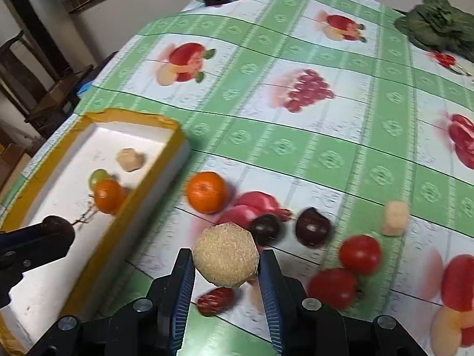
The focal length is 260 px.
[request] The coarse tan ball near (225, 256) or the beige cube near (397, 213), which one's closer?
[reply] the coarse tan ball
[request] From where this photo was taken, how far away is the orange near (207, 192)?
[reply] 208 mm
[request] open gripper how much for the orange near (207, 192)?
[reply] 36 mm
